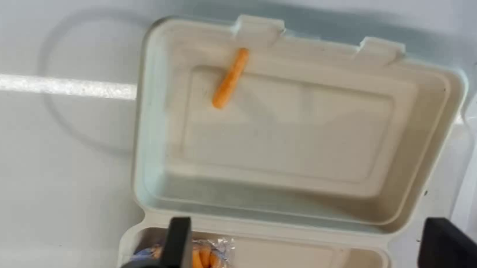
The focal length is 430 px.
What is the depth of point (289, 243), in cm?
40.6
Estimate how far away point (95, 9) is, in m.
0.290
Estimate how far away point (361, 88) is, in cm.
32.2
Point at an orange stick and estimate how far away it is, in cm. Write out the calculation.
Pixel: (227, 86)
Edge pixels: (216, 107), (246, 48)
Apparent span = sqrt((246 - 216)**2 + (107 - 48)**2) = 66 px
Actual span ~ 4.7 cm
Depth = focal length * actual span / apparent span = 430 * 4.7 / 66 = 30.6 cm
